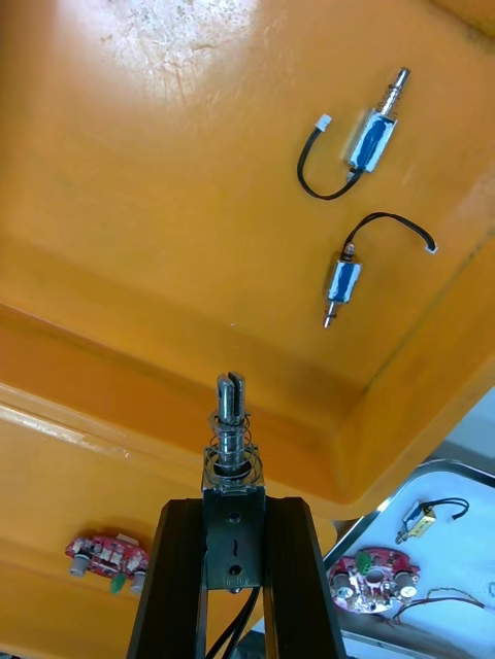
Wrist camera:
how far between the point at (268, 38) and the yellow bin near (155, 207)
(in millimetres) No need to be exact. Answer in JSON.
Answer: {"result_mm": 111}
Between the point at (125, 204) and the point at (475, 57), what's the distance? (in millimetres) No need to be exact. Answer in JSON.
Answer: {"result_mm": 210}
Is the point at (101, 74) nearer the camera than the point at (481, 520), or is it the reverse? Answer in JSON.
Answer: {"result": "point at (101, 74)"}
Give me the depth of the yellow bin near (155, 207). (in millimetres) No need to be exact. Answer in JSON.
Answer: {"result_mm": 251}
Range to the point at (268, 38)? (in millimetres) No need to be exact. Answer in JSON.
Answer: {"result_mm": 210}
i need the depth for the point at (125, 204)
(in millimetres) No need to be exact. Answer in JSON.
Answer: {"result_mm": 250}
Depth to the point at (475, 57), please. (in millimetres) No need to be exact. Answer in JSON.
Answer: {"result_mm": 211}
camera to the point at (365, 126) distance pls
(in millimetres) No need to be exact. Answer in JSON.
Answer: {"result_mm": 220}
